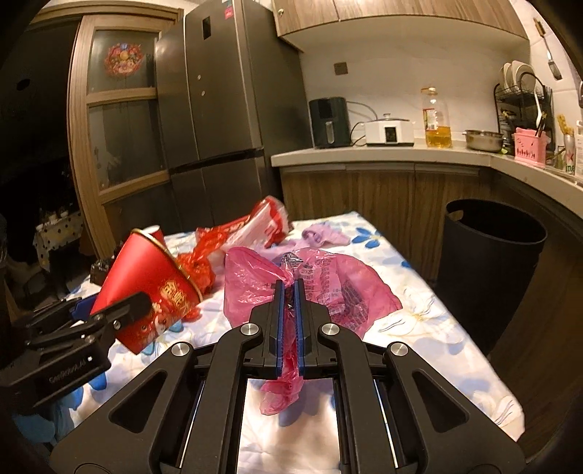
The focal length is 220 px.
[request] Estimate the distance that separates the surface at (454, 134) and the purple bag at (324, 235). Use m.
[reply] 1.254 metres
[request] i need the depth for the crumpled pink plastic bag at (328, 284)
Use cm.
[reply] 12.9 centimetres
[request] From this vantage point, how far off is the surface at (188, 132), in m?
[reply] 1.023 metres
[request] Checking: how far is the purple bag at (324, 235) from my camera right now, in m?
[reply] 0.439 metres
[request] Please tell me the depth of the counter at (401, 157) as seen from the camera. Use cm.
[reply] 75.4 centimetres
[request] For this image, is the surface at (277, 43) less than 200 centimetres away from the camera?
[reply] Yes
